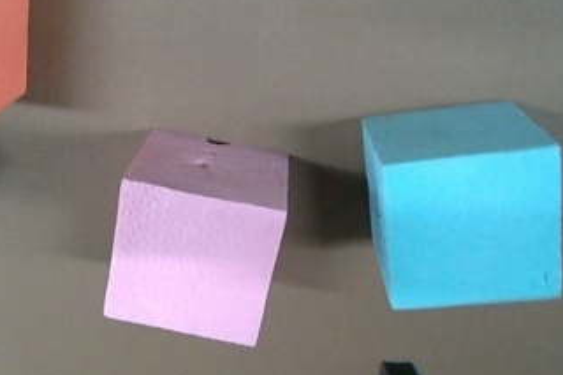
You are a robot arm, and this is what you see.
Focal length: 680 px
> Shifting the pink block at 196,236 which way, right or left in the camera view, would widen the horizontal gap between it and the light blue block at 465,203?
left
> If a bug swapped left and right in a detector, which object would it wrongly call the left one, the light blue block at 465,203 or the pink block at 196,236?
the light blue block
